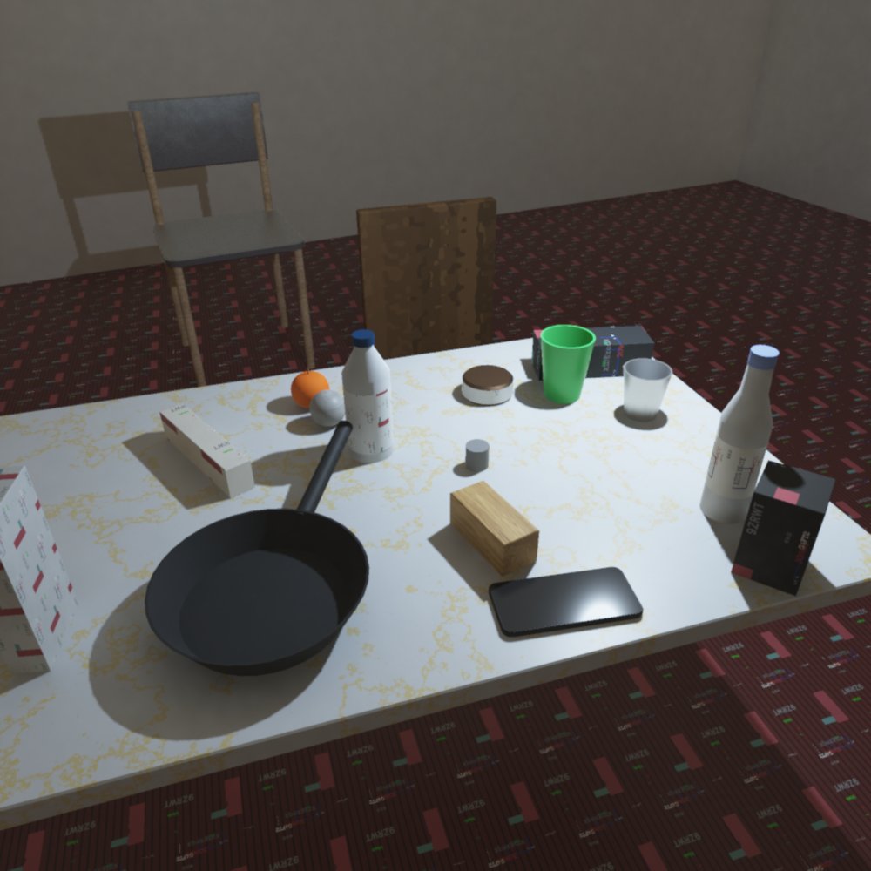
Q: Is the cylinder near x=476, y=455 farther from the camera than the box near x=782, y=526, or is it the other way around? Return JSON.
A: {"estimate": "cylinder"}
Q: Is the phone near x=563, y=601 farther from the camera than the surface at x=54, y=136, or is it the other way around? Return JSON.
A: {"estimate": "surface at x=54, y=136"}
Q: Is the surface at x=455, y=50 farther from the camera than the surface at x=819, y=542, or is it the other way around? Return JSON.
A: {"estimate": "surface at x=455, y=50"}
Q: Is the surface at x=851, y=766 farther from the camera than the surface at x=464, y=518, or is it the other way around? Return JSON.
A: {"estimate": "surface at x=851, y=766"}
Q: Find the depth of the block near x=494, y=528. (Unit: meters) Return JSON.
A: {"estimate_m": 0.854}
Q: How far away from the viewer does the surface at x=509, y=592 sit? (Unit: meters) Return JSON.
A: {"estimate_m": 0.825}
